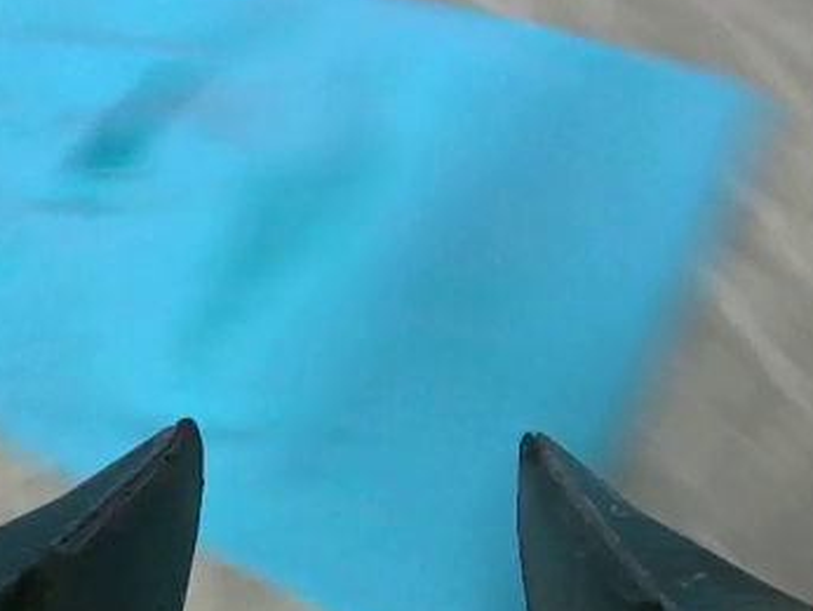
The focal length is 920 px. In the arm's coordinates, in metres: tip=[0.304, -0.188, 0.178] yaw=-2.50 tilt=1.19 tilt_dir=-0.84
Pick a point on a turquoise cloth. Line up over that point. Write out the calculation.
Turquoise cloth: at (76, 191)
Going straight down, the gripper lands at: (487, 543)
Gap right in the image ~ -0.166 m
Gap up in the image ~ 0.144 m
Image right, in the arm's axes = (cos(yaw), sin(yaw)) = (cos(-2.50), sin(-2.50)) = (-0.801, -0.598)
Image up, in the arm's axes = (-sin(yaw), cos(yaw)) = (0.598, -0.801)
Move = gap right * image right + gap up * image up = -0.166 * (-0.801, -0.598) + 0.144 * (0.598, -0.801) = (0.219, -0.016) m
Goal = tip + move = (0.304, -0.188) + (0.219, -0.016) = (0.523, -0.204) m
Distance to move = sqrt(0.219**2 + (-0.016)**2) = 0.220 m
Lined up before moving (within 0.02 m)? 0.220 >= 0.02, so no
